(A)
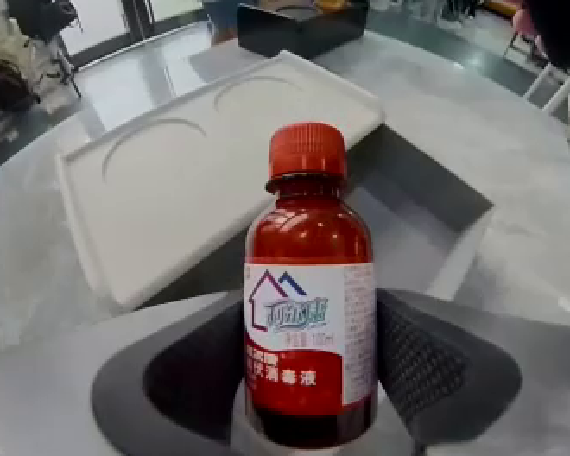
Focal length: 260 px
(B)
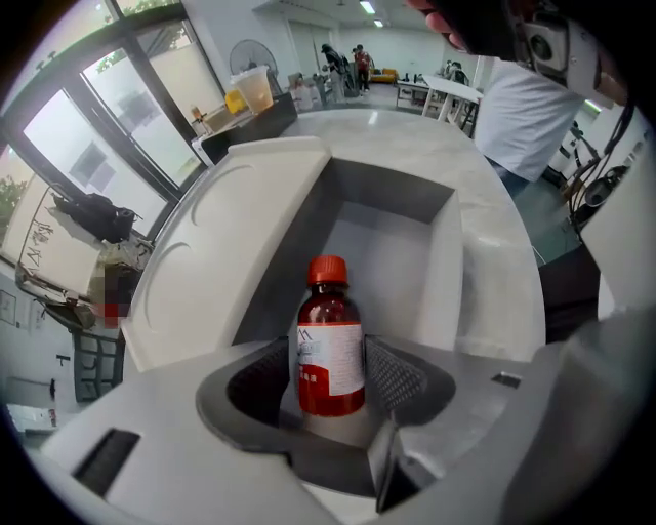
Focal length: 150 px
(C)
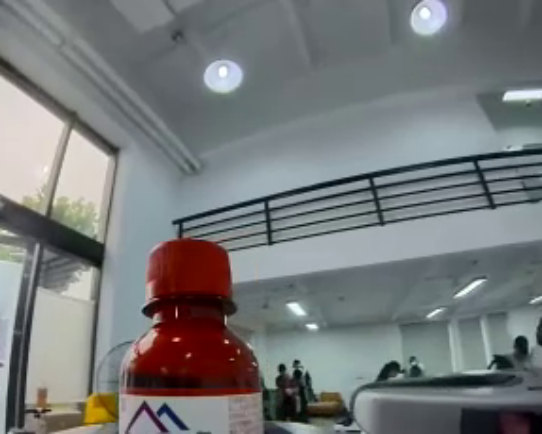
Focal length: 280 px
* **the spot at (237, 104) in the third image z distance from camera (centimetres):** 529.6
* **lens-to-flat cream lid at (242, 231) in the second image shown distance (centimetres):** 10.1
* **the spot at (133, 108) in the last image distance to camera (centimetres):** 379.2
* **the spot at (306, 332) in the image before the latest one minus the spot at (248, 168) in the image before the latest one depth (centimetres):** -2.7
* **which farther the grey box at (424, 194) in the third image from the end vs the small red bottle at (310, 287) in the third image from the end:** grey box
